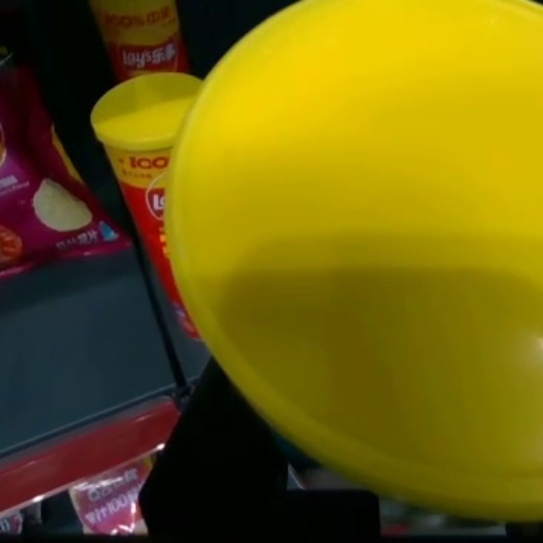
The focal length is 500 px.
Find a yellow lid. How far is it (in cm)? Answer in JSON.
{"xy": [138, 115], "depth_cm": 27.9}
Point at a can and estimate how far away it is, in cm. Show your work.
Pixel: (138, 23)
Endpoints: (105, 41), (178, 30)
Size in the image = √((178 − 105)² + (41 − 30)²) = 74 px
Physical size ≈ 6.0 cm
Depth = focal length × physical size / size in the image = 500 × 6.0 / 74 = 40.5 cm
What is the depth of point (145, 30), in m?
0.403
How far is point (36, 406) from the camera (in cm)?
38.2
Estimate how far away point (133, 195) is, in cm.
29.7
